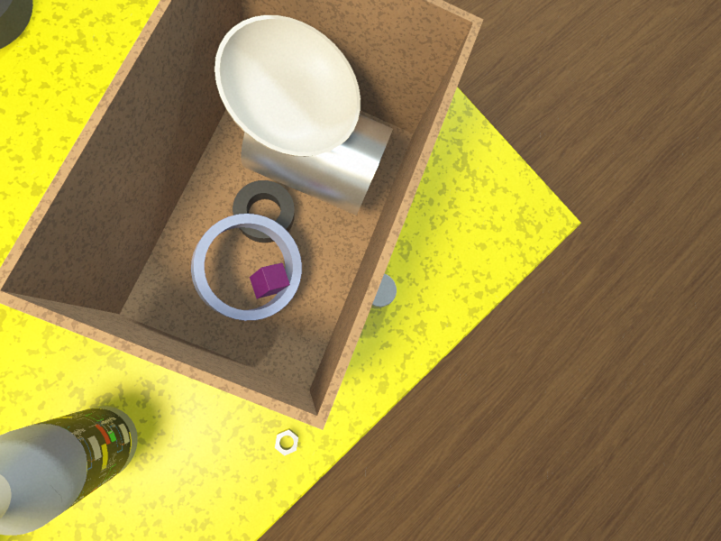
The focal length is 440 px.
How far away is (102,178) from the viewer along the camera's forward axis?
29.2cm

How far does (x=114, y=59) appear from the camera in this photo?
449 millimetres

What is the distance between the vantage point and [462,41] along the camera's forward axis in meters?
0.33

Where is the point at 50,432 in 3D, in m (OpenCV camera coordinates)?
(-0.200, 0.104, 0.285)

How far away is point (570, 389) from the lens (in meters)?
1.22

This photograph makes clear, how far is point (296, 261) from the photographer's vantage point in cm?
40.0

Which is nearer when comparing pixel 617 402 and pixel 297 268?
pixel 297 268

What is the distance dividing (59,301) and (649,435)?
143.5 cm

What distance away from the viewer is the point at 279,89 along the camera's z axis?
1.129 feet

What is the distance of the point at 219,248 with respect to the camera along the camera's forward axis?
16.84 inches

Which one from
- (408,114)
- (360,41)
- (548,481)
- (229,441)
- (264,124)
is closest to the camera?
(264,124)

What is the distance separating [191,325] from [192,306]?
1.9cm

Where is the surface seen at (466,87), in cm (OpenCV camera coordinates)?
(32.1, -55.6, 133.6)

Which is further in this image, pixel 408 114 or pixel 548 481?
pixel 548 481

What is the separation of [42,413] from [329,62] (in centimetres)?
38.6

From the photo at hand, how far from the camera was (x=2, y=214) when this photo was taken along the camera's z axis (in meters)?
0.41

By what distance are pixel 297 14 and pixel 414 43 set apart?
0.342 ft
